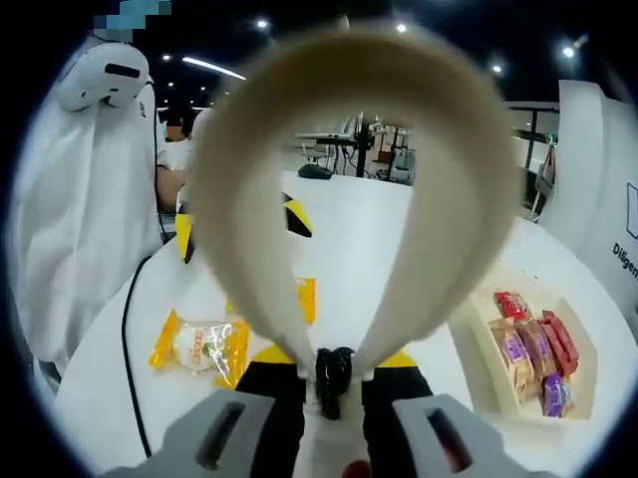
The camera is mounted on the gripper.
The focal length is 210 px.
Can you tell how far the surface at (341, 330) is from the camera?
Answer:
It's 0.154 m away.
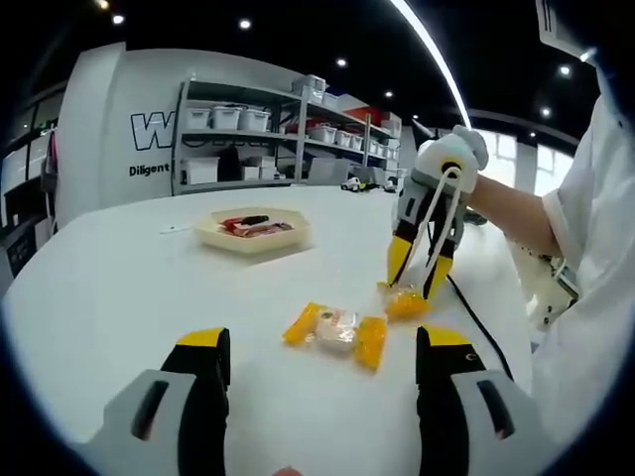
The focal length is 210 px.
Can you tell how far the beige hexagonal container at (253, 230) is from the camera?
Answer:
It's 0.344 m away.
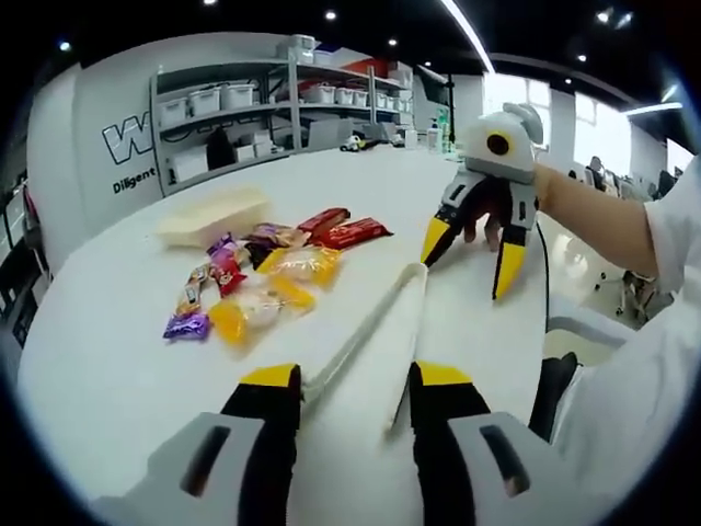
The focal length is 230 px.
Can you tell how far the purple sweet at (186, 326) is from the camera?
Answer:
It's 0.137 m away.
